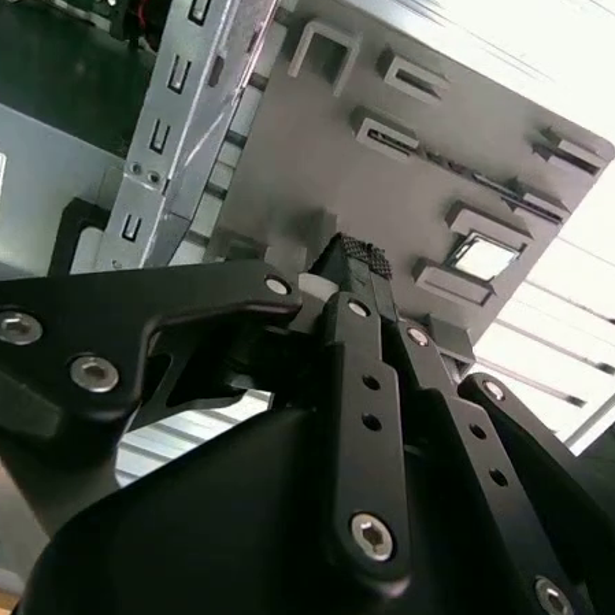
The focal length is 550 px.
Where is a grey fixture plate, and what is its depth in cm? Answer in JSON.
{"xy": [306, 171], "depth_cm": 35.7}
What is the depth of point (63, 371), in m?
0.072
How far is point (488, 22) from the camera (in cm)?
31.1
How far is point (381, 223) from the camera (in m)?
0.373
